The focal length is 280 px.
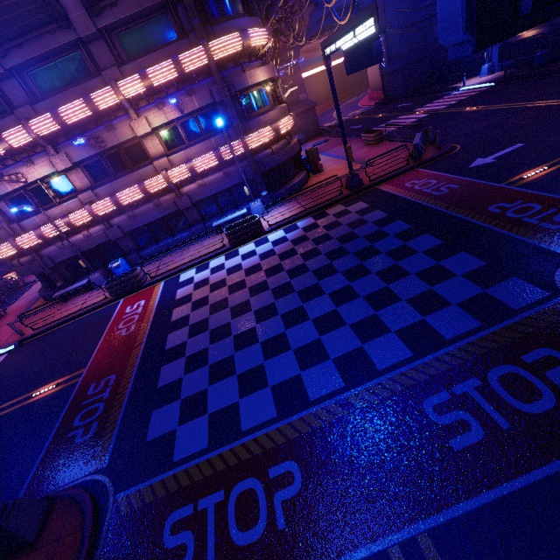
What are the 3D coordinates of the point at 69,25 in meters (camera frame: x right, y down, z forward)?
(-10.26, -12.39, 13.65)

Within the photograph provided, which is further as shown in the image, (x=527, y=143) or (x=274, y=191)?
(x=274, y=191)

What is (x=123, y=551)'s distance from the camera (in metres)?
5.60

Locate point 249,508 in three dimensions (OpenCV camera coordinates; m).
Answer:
(-0.58, 4.43, 5.42)

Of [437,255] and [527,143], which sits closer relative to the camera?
[437,255]

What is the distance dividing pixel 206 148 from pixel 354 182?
934 centimetres

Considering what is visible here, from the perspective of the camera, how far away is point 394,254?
10.4m

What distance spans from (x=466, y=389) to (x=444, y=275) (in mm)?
3931

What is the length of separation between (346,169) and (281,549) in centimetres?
2093

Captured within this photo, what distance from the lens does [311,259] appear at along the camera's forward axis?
12.3 meters

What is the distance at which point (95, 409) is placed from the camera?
30.7 ft

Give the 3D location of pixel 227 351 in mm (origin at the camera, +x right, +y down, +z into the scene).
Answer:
(-1737, 2380, 9344)

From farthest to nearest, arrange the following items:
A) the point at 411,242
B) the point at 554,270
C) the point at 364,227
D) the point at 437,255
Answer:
1. the point at 364,227
2. the point at 411,242
3. the point at 437,255
4. the point at 554,270

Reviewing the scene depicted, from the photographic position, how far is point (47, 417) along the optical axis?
991 cm

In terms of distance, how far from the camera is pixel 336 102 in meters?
14.6

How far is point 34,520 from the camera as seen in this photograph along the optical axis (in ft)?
20.9

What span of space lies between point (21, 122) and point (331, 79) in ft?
52.4

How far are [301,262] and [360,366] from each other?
6.19 metres

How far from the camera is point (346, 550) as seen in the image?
447 cm

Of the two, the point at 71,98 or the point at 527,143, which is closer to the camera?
the point at 527,143

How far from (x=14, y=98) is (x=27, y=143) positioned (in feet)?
7.49

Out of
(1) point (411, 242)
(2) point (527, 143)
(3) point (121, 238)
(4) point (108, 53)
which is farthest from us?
(3) point (121, 238)

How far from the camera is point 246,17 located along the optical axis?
51.2 feet
